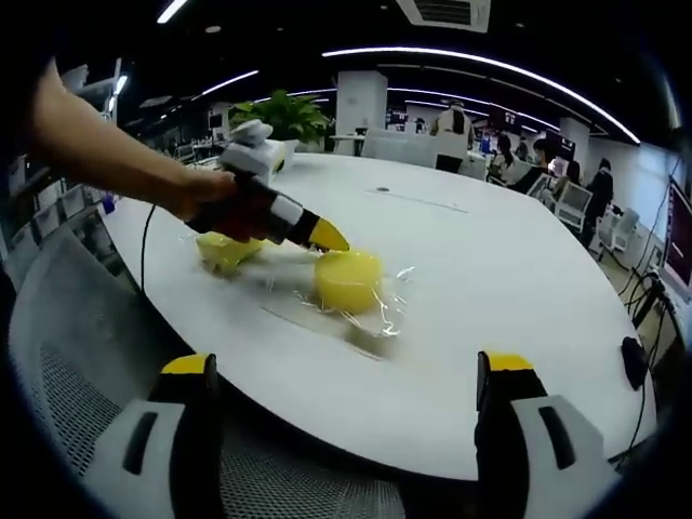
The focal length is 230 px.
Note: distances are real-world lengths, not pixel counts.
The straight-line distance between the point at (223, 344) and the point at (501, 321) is 32 cm.
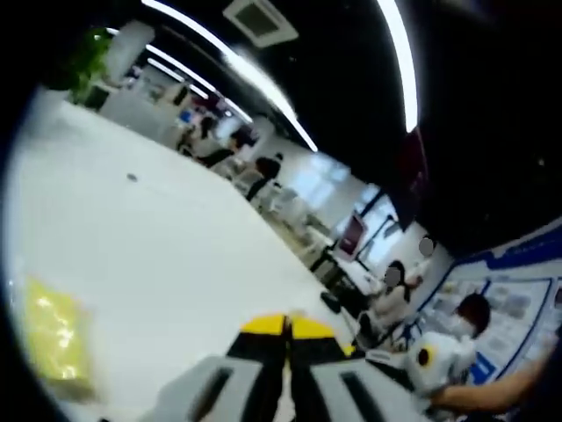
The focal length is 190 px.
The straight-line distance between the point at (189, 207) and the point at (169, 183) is 13 cm.
